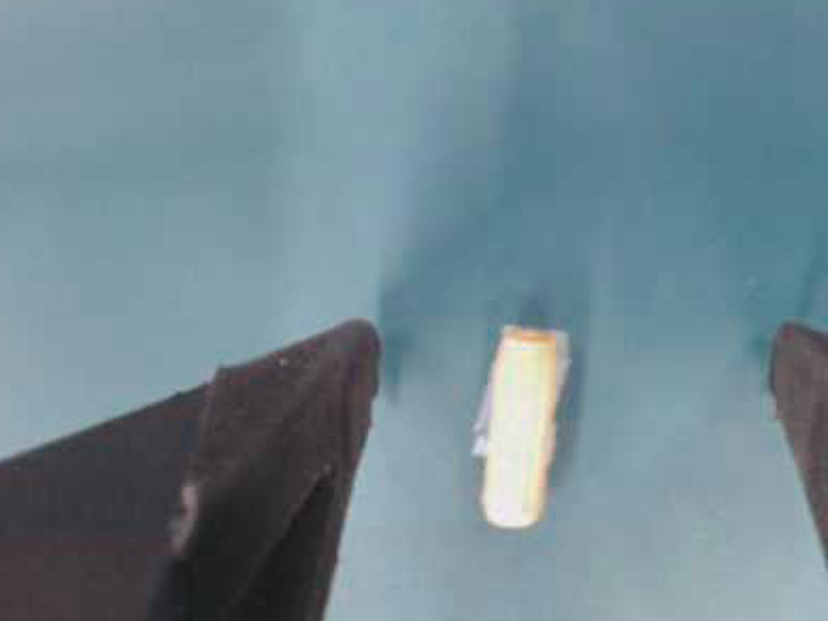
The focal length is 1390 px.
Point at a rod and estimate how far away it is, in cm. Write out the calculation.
Location: (518, 426)
Edge pixels: (499, 528), (535, 327)
Apparent size = sqrt((535 - 499)^2 + (528 - 327)^2) = 204 px
Actual size ≈ 2.5 cm
Depth = focal length * actual size / apparent size = 1390 * 2.5 / 204 = 17.0 cm
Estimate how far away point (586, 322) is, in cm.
16.2
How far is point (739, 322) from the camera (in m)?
0.16
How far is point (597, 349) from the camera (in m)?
0.16
